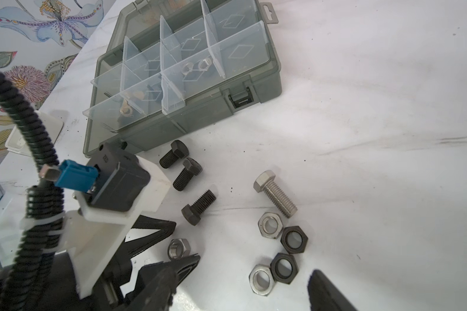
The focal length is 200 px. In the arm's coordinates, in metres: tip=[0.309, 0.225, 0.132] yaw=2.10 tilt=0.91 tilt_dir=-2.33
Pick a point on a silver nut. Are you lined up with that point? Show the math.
Silver nut: pixel (260, 288)
Going straight down, the gripper lands at: (274, 268)
Error right in the picture ≈ -0.016 m
Error up in the picture ≈ -0.018 m
Picture right, in the arm's axes = (cos(yaw), sin(yaw)) = (cos(2.10), sin(2.10)) = (-0.505, 0.863)
Picture up, in the arm's axes = (-sin(yaw), cos(yaw)) = (-0.863, -0.505)
Move = error right × picture right + error up × picture up = -0.016 × (-0.505, 0.863) + (-0.018) × (-0.863, -0.505) = (0.024, -0.005) m
Goal = tip + move = (0.309, 0.225) + (0.024, -0.005) = (0.333, 0.220) m
Distance to move = √(0.024² + (-0.005)²) = 0.025 m
Lined up (within 0.02 m)? 0.025 ≥ 0.02, so no
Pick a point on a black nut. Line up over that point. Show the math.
Black nut: pixel (290, 230)
Going straight down, the gripper lands at: (274, 268)
Error right in the picture ≈ 0.018 m
Error up in the picture ≈ 0.031 m
Picture right, in the arm's axes = (cos(yaw), sin(yaw)) = (cos(2.10), sin(2.10)) = (-0.505, 0.863)
Picture up, in the arm's axes = (-sin(yaw), cos(yaw)) = (-0.863, -0.505)
Move = error right × picture right + error up × picture up = 0.018 × (-0.505, 0.863) + 0.031 × (-0.863, -0.505) = (-0.036, 0.000) m
Goal = tip + move = (0.309, 0.225) + (-0.036, 0.000) = (0.273, 0.225) m
Distance to move = √((-0.036)² + 0.000²) = 0.036 m
Lined up before moving (within 0.02 m)? 0.036 ≥ 0.02, so no
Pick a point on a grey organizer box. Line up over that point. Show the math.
Grey organizer box: pixel (185, 67)
Going straight down, the gripper lands at: (274, 268)
Error right in the picture ≈ -0.096 m
Error up in the picture ≈ 0.229 m
Picture right, in the arm's axes = (cos(yaw), sin(yaw)) = (cos(2.10), sin(2.10)) = (-0.505, 0.863)
Picture up, in the arm's axes = (-sin(yaw), cos(yaw)) = (-0.863, -0.505)
Move = error right × picture right + error up × picture up = -0.096 × (-0.505, 0.863) + 0.229 × (-0.863, -0.505) = (-0.149, -0.198) m
Goal = tip + move = (0.309, 0.225) + (-0.149, -0.198) = (0.160, 0.027) m
Distance to move = √((-0.149)² + (-0.198)²) = 0.248 m
Lined up before moving (within 0.02 m)? 0.248 ≥ 0.02, so no
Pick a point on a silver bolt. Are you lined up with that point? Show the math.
Silver bolt: pixel (264, 183)
Going straight down, the gripper lands at: (274, 268)
Error right in the picture ≈ -0.004 m
Error up in the picture ≈ 0.076 m
Picture right, in the arm's axes = (cos(yaw), sin(yaw)) = (cos(2.10), sin(2.10)) = (-0.505, 0.863)
Picture up, in the arm's axes = (-sin(yaw), cos(yaw)) = (-0.863, -0.505)
Move = error right × picture right + error up × picture up = -0.004 × (-0.505, 0.863) + 0.076 × (-0.863, -0.505) = (-0.064, -0.042) m
Goal = tip + move = (0.309, 0.225) + (-0.064, -0.042) = (0.245, 0.183) m
Distance to move = √((-0.064)² + (-0.042)²) = 0.077 m
Lined up (within 0.02 m)? 0.077 ≥ 0.02, so no
